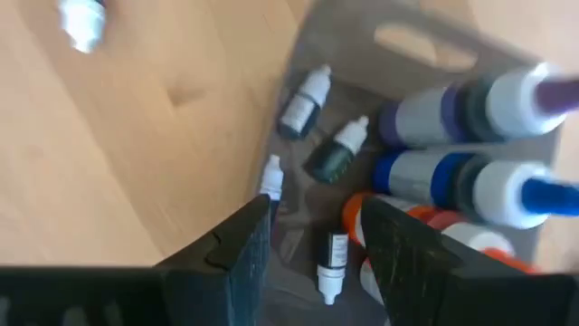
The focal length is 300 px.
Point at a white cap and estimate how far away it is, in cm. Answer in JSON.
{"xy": [350, 137], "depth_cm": 18.7}
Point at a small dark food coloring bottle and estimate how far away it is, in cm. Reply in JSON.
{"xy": [332, 157], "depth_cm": 18.4}
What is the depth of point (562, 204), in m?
0.111
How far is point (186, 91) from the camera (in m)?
0.178
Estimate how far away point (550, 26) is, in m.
0.253
